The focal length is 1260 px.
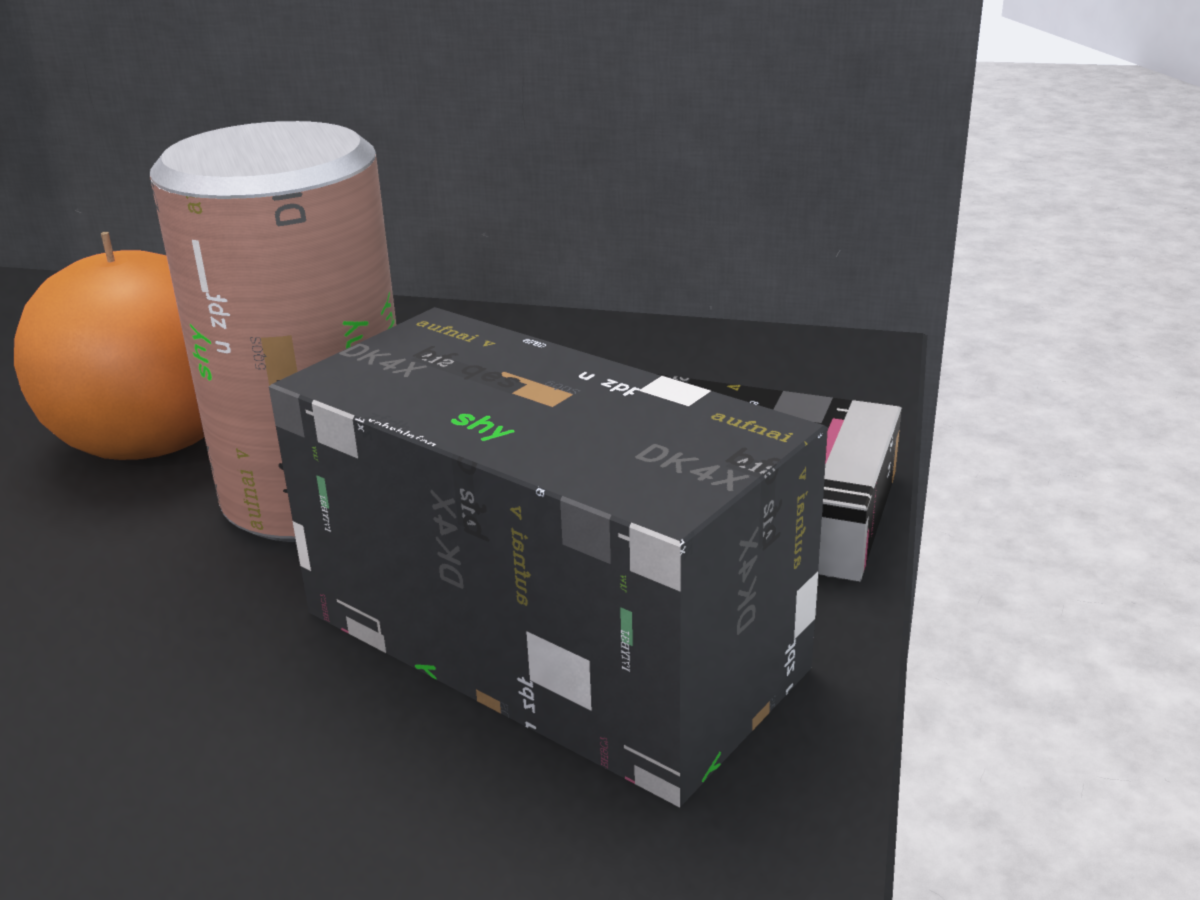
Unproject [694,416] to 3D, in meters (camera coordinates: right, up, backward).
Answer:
(0.024, 0.008, -0.314)

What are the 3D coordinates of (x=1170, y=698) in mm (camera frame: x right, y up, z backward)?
(674, -293, -1485)

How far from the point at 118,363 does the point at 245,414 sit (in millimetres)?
64

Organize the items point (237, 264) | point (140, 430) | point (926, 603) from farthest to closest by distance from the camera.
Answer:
point (926, 603)
point (140, 430)
point (237, 264)

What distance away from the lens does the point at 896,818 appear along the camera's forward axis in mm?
301

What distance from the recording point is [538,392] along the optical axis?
32.9 cm

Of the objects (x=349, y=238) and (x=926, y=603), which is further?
(x=926, y=603)

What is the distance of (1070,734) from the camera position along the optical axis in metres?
1.437

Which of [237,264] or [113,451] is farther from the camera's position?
[113,451]

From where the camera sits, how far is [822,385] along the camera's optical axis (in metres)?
0.497

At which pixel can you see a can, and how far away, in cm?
(268,283), 36.2 cm

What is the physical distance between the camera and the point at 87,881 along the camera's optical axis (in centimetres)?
28.9

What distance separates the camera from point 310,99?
654mm

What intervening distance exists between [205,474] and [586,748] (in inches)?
8.01

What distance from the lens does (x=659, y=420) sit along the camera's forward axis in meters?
0.313

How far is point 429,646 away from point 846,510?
0.127 m

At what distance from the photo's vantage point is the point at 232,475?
40.0 centimetres

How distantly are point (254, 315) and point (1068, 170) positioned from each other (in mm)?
3230
